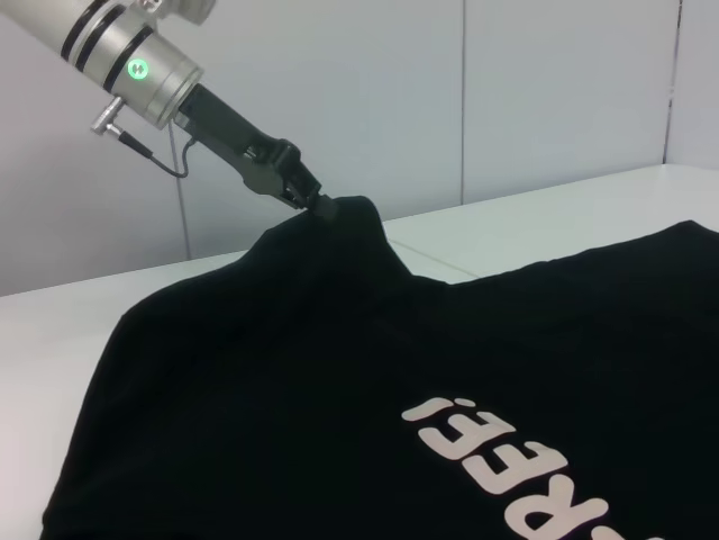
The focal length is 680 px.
Query: closer to camera: pixel 608,182 or pixel 606,367? Answer in a sentence.
Result: The nearer to the camera, of pixel 608,182 and pixel 606,367, is pixel 606,367.
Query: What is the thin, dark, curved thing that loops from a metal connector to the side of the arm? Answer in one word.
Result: Cable
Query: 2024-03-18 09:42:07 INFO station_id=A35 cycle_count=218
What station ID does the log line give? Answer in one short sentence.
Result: The station ID is A35.
Query: what depth is the pale panelled wall seen at 540,90 at
Answer in a sentence.
Result: Along the camera's viewing axis, the pale panelled wall seen at 540,90 is 99.5 centimeters out.
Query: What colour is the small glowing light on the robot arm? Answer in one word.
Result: Green
Query: Compare pixel 526,413 with pixel 579,299: which one is closer to the camera? Answer in a sentence.
Result: Looking at pixel 526,413 and pixel 579,299, what sits nearer the lens is pixel 526,413.
Query: how far apart pixel 579,299 and the pale panelled wall seen at 540,90
Answer in a sentence.
Result: The distance of pixel 579,299 from the pale panelled wall seen at 540,90 is about 48.7 centimeters.
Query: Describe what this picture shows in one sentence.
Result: A robot arm with a dark gripper is holding up part of a black cloth with pale lettering, which is spread over a white surface in front of pale wall panels.
